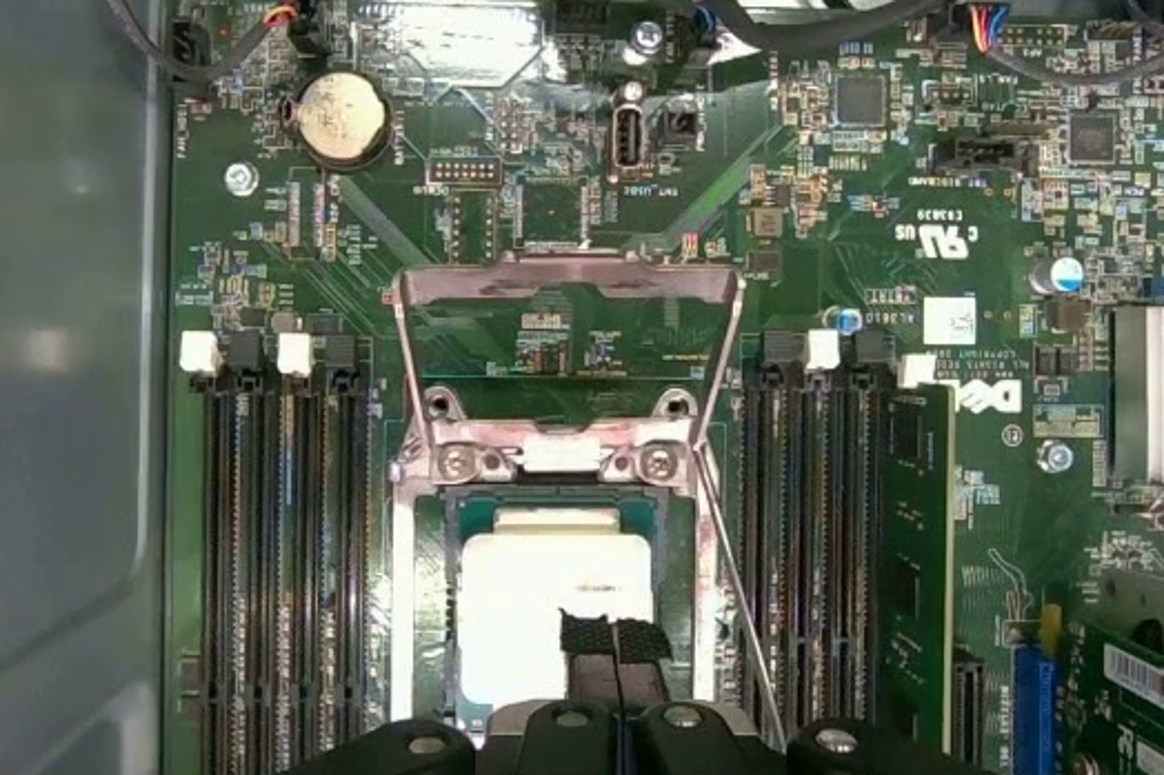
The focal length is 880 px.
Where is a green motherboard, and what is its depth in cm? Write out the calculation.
Position in the image: (605, 232)
Endpoints: (169, 407), (1111, 407)
Size in the image = 1111 − 169 = 942 px
Real size ≈ 22.5 cm
Depth = focal length × real size ÷ size in the image = 880 × 22.5 ÷ 942 = 21.0 cm
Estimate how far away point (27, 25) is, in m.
0.150
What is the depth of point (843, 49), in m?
0.213
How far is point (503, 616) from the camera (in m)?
0.198
